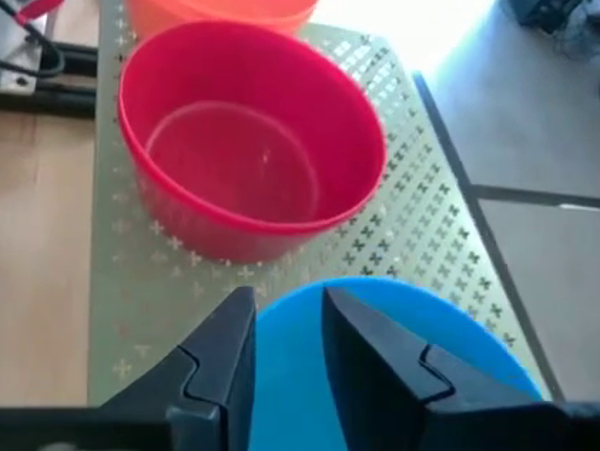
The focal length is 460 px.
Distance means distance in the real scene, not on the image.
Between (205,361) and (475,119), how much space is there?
8.141 ft

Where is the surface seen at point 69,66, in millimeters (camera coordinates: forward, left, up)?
(396, 206, 142)

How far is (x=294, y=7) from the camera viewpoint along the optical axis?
26.8 cm

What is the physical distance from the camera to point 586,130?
8.687 feet

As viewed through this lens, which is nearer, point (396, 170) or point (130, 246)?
point (130, 246)

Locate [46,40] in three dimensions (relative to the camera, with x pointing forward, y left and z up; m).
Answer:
(0.383, 0.220, 0.161)

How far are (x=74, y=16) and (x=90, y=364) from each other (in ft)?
1.32

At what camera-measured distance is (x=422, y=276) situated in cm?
24.5

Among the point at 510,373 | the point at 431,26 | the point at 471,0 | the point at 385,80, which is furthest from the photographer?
the point at 471,0

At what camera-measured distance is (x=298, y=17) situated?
0.23 m

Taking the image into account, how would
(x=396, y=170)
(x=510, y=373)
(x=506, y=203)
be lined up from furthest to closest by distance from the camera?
(x=506, y=203)
(x=396, y=170)
(x=510, y=373)

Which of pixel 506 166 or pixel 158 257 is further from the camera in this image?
pixel 506 166

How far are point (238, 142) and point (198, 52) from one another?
47 mm

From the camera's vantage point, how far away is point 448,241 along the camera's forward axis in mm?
264

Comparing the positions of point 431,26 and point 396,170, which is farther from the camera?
point 431,26

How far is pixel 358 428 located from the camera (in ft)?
0.28

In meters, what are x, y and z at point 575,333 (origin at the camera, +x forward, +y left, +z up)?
(1.769, -0.992, -0.392)

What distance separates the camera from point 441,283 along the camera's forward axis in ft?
0.81

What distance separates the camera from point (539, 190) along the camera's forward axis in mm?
2184

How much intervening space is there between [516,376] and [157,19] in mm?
221

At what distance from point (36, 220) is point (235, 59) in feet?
0.69

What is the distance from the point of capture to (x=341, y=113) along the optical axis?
0.751 ft

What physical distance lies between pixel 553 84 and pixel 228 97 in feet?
10.09
